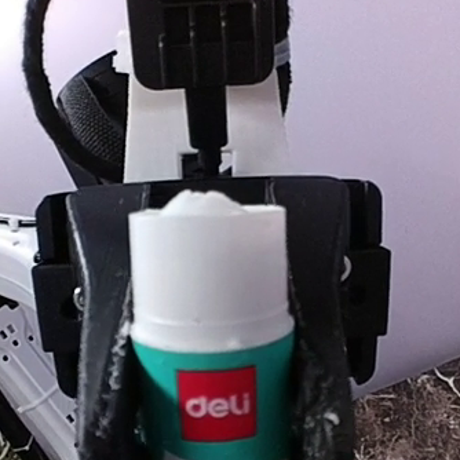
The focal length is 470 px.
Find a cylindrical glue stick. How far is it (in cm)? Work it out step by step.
Location: (211, 333)
Edge pixels: (144, 408), (288, 406)
Size in the image = √((288 − 144)² + (408 − 406)²) = 144 px
True size ≈ 1.9 cm
Depth = focal length × true size ÷ size in the image = 470 × 1.9 ÷ 144 = 6.2 cm
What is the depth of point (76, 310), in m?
0.13
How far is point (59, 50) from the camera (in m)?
0.50
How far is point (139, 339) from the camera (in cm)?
6.0
